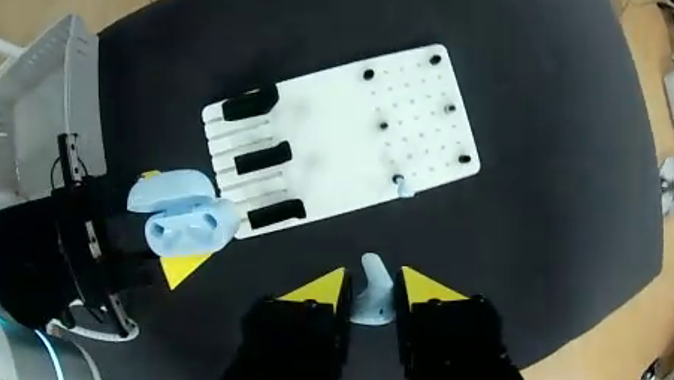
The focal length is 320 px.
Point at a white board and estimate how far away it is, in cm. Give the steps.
Pixel: (363, 123)
Edges: (324, 71), (356, 208)
Size in the image = √((356 - 324)² + (208 - 71)²) = 141 px
Real size ≈ 15.6 cm
Distance = focal length · real size / size in the image = 320 · 15.6 / 141 = 35.4 cm
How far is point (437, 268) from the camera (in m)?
0.36
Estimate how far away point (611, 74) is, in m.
0.40
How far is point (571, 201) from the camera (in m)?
0.38
